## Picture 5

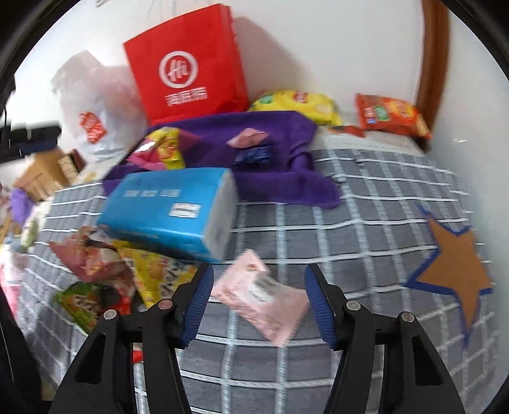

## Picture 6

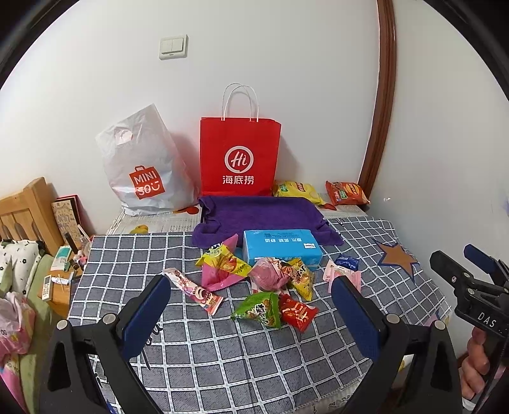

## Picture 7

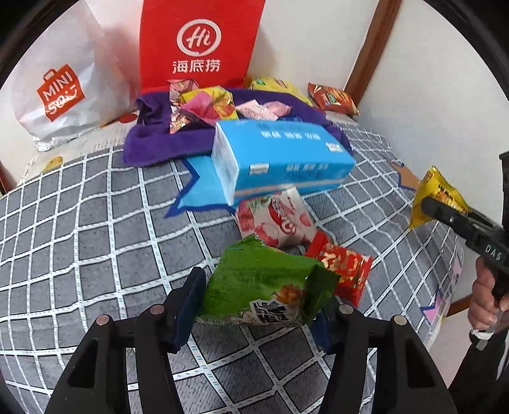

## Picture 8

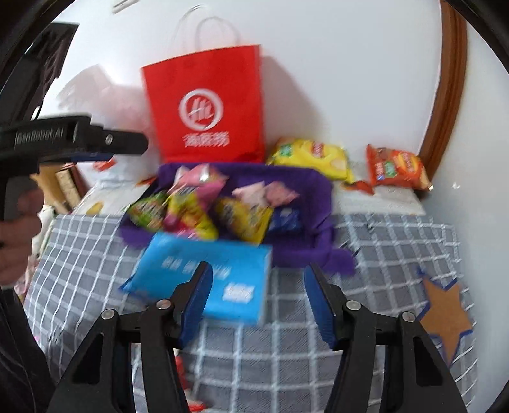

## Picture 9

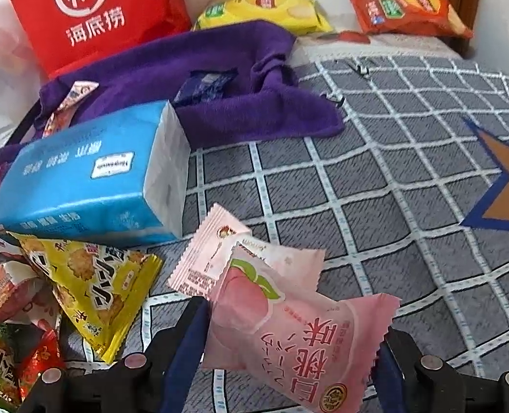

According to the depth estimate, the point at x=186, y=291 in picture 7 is 86 millimetres from the camera.
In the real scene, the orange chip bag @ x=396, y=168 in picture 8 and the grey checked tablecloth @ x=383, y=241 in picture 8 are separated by 221 millimetres, point to point.
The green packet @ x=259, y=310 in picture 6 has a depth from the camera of 271 millimetres.
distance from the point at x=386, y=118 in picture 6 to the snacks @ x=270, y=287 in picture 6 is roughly 791 millimetres
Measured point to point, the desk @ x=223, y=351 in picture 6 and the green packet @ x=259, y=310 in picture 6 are 85 millimetres apart.
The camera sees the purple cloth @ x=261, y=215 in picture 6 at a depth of 583 millimetres.
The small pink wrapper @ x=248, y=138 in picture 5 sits 290 millimetres from the camera.
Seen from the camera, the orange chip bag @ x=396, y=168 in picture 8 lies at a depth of 380 millimetres.
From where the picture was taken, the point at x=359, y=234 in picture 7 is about 211 millimetres away.
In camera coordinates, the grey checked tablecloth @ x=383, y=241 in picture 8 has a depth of 276 millimetres.
